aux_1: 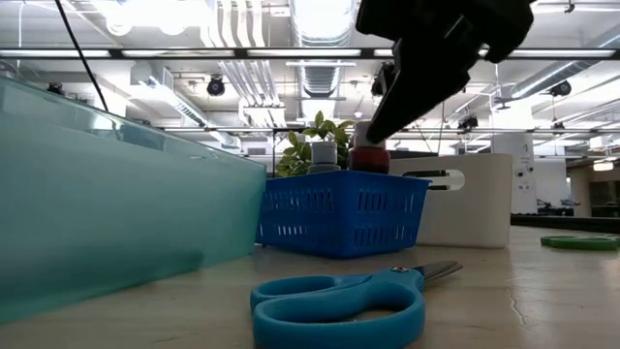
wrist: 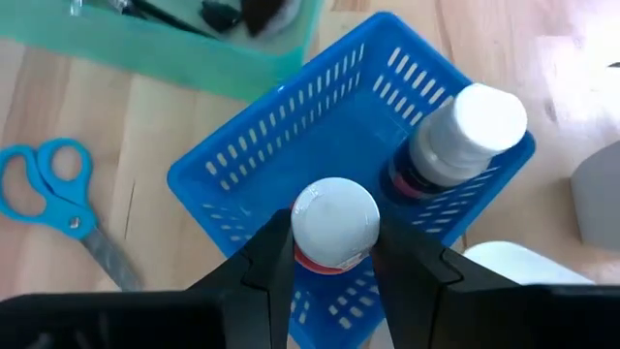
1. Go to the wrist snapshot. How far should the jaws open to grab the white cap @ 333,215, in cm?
Approximately 2.6 cm.
